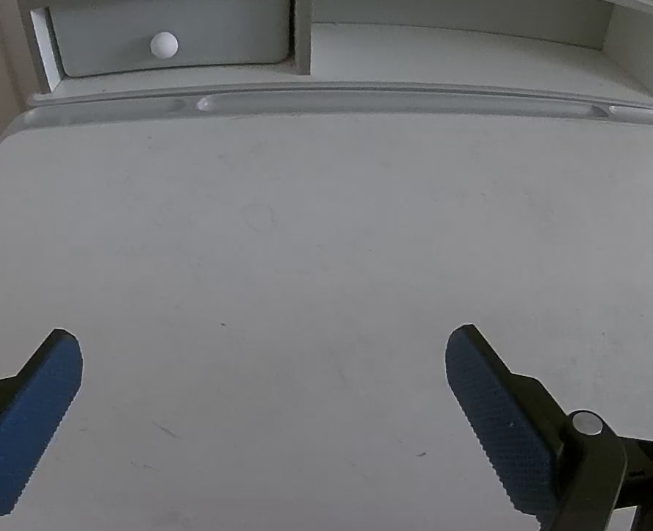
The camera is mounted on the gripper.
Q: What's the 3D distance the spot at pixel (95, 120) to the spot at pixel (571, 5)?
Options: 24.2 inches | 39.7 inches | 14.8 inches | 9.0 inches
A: 24.2 inches
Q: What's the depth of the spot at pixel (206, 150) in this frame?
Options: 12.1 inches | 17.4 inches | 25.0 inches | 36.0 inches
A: 12.1 inches
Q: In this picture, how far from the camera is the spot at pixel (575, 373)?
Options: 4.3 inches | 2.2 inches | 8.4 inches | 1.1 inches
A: 8.4 inches
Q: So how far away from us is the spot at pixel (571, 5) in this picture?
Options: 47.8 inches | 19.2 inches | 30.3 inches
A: 19.2 inches
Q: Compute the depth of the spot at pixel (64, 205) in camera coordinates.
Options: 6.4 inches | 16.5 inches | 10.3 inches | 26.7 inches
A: 10.3 inches
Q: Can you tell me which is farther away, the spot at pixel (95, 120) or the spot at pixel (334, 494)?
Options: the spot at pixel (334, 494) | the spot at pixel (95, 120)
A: the spot at pixel (95, 120)
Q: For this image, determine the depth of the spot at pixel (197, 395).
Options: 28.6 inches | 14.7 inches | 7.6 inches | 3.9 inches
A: 7.6 inches
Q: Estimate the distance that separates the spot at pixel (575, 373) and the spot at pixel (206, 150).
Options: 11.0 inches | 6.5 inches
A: 11.0 inches
